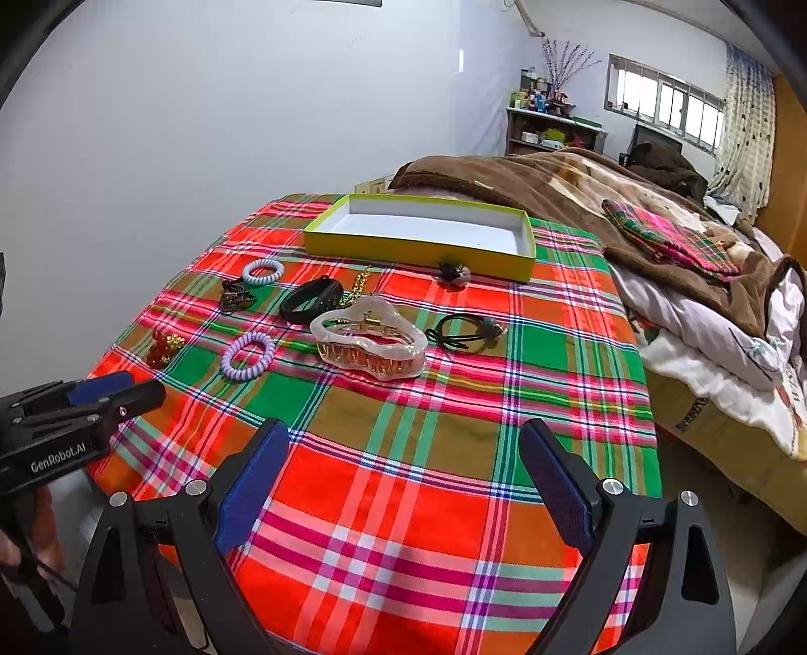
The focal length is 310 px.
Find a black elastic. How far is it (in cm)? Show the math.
Position in the image: (326, 292)
Opposite edges: (283, 317), (340, 283)
Size in the image = sqrt((340 - 283)^2 + (317 - 283)^2) = 66 px
True size: about 6.2 cm
Distance from the camera = focal length * true size / size in the image = 310 * 6.2 / 66 = 29.1 cm
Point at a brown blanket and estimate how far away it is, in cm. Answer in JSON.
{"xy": [564, 187], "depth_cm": 65.9}
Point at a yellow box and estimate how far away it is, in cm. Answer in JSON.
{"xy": [416, 231], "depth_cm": 41.2}
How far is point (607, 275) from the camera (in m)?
0.333
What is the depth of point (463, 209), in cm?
42.6
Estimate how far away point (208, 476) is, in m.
0.168
